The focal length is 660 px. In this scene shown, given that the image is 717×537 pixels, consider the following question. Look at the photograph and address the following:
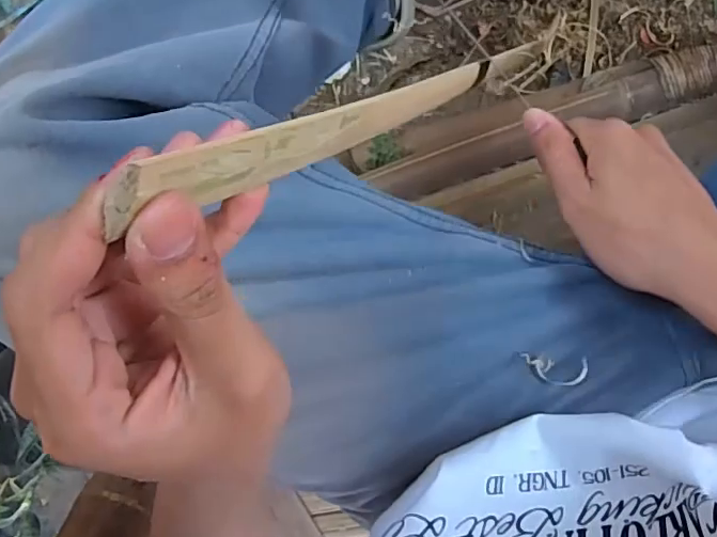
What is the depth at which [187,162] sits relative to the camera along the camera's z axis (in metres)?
0.138

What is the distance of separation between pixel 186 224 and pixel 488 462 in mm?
209

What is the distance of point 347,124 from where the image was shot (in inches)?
7.93

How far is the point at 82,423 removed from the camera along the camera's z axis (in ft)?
0.464

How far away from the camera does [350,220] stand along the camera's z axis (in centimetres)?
29.0

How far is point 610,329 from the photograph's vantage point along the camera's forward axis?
0.326m

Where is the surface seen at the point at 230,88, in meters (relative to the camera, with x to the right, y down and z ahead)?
(-0.063, -0.088, 0.310)

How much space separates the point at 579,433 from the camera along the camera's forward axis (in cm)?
29.4

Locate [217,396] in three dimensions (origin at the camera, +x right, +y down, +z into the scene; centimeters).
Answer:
(-3.7, 3.3, 16.7)

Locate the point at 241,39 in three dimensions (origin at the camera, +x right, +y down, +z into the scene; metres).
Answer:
(-0.060, -0.118, 0.320)

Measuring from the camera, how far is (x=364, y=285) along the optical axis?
0.277 metres

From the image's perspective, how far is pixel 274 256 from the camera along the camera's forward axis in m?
0.269

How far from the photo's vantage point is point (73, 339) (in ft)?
0.450
